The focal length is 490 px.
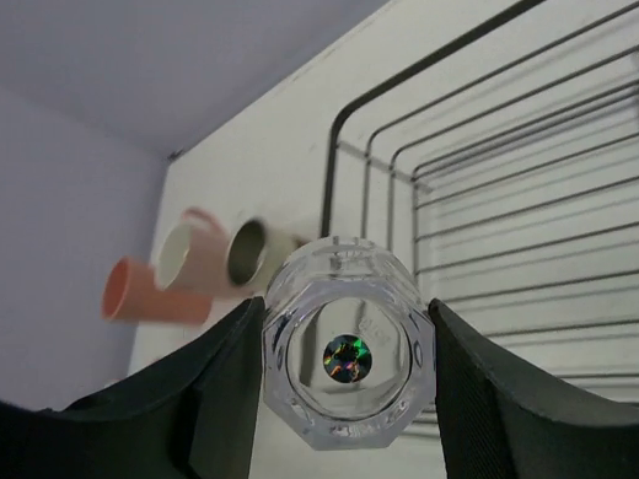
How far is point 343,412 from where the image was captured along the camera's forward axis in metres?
0.120

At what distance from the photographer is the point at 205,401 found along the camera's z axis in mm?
77

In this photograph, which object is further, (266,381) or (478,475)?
(266,381)

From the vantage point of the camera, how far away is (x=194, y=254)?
56.2 cm

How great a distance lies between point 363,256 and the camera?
138 millimetres

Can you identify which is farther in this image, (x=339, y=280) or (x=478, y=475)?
(x=339, y=280)

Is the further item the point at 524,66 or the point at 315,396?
the point at 524,66

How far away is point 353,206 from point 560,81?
240mm

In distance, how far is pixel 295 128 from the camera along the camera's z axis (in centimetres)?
67.0

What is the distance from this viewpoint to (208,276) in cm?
58.1

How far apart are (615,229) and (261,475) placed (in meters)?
0.426

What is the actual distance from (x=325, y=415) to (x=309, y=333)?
0.067 feet

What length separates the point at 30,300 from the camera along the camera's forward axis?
0.833 metres

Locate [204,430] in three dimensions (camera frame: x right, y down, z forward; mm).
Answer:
(-18, 30, 77)

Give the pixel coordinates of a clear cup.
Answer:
(343, 350)

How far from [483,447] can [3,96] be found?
1039 mm

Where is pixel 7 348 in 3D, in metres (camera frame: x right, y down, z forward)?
(-0.494, 0.172, 0.796)

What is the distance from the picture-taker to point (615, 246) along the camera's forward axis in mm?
312
